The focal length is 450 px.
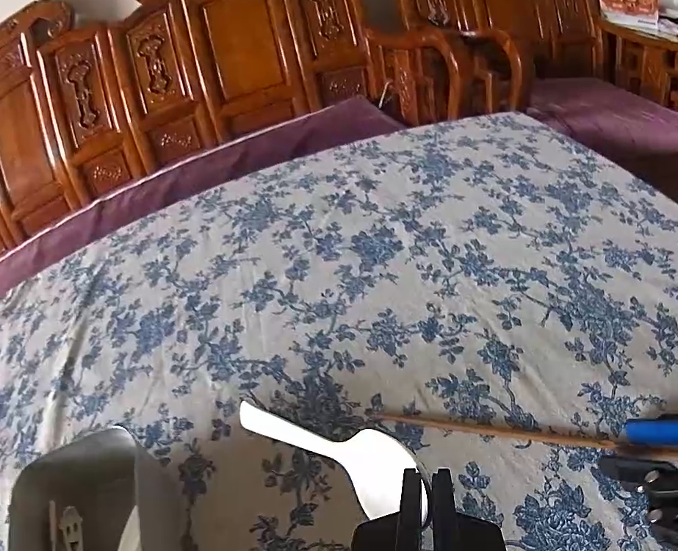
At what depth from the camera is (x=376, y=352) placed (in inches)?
13.09

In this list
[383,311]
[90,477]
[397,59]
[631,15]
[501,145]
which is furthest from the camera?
[631,15]

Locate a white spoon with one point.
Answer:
[347, 452]

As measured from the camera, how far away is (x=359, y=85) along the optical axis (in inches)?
48.78

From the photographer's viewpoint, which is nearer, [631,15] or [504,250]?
[504,250]

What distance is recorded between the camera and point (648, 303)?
1.031 ft

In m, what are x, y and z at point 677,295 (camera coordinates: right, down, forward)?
(0.290, 0.004, 0.313)

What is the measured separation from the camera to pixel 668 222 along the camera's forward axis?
401 mm

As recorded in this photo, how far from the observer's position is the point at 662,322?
296mm

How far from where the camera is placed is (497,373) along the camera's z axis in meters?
0.293

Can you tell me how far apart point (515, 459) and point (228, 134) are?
1188 mm

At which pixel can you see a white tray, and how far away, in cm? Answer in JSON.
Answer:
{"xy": [61, 481], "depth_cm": 26.5}

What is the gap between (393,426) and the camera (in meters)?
0.279

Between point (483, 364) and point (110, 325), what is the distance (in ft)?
1.256

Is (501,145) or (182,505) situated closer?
(182,505)

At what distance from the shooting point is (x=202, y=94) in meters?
1.159

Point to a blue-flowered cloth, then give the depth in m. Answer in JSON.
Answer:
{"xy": [428, 283], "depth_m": 0.384}

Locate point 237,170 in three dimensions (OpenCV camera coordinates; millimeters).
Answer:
(-236, -246, 1005)

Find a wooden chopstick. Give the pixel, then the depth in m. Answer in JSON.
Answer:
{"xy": [502, 430], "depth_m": 0.257}

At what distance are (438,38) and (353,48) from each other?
0.516 m
